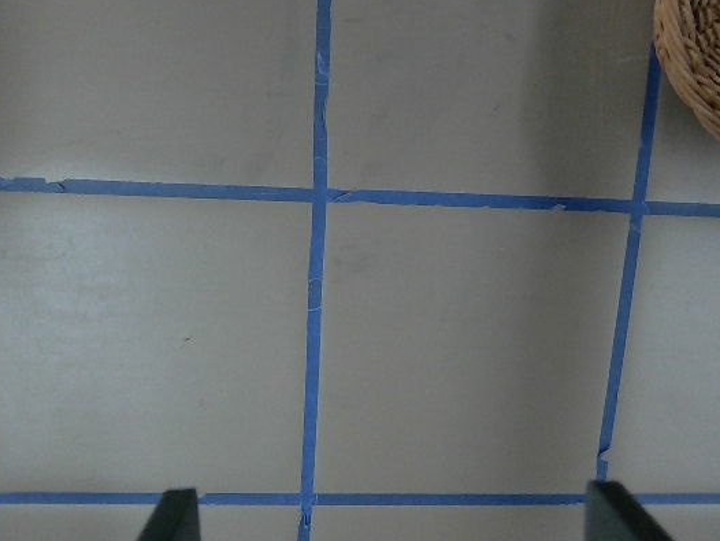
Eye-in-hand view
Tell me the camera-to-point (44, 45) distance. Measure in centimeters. Roughly 41.8 cm from the viewpoint.
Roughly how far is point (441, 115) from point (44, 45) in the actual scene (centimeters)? About 27.3 cm, straight-line.
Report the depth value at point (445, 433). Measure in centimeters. Point (445, 433) sits about 50.3 cm away.
